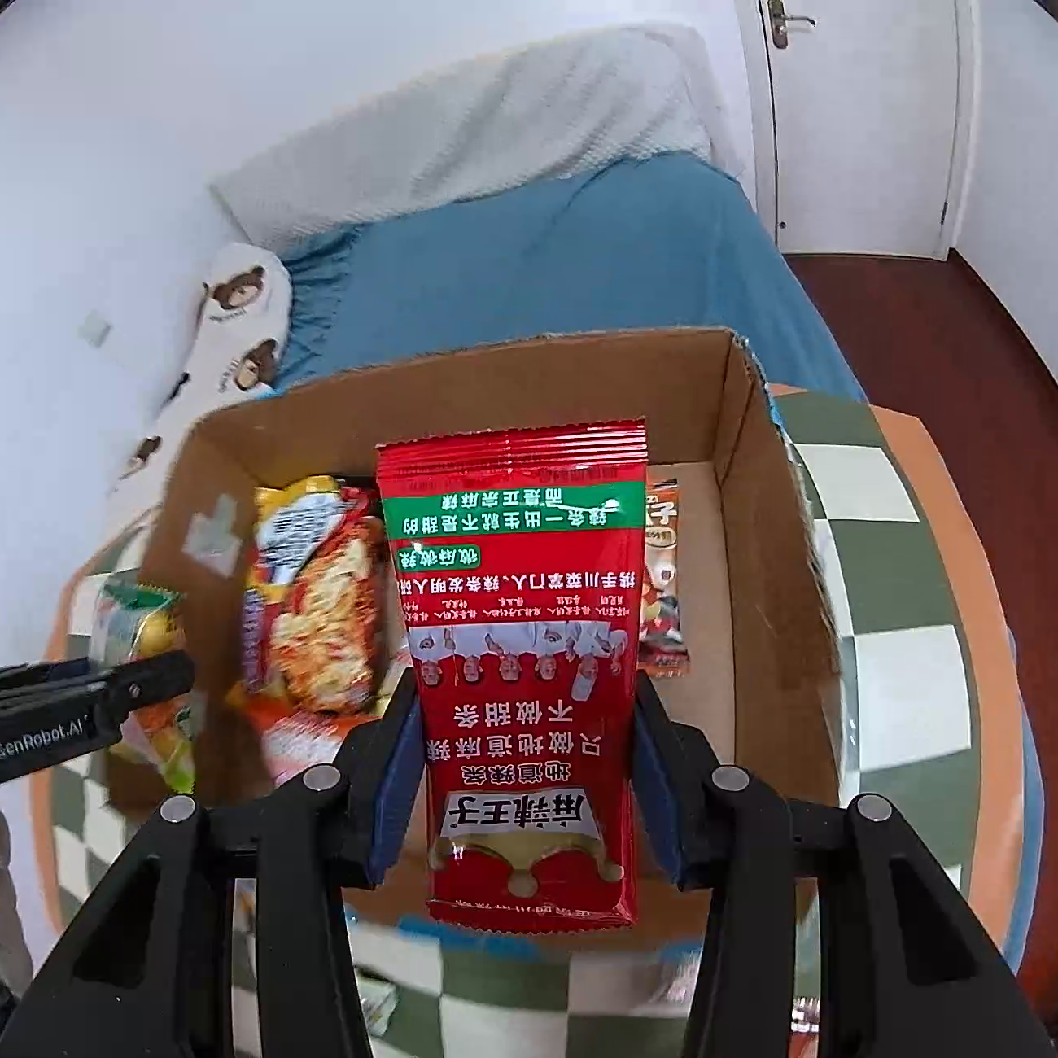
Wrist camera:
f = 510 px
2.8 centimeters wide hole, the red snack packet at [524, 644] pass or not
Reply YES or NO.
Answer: NO
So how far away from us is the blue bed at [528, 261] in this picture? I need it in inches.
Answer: Somewhere near 38.5 inches.
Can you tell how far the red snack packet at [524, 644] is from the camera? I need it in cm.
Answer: Looks like 9.8 centimeters.
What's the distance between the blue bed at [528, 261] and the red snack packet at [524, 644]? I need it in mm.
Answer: Roughly 1098 millimeters in a straight line.
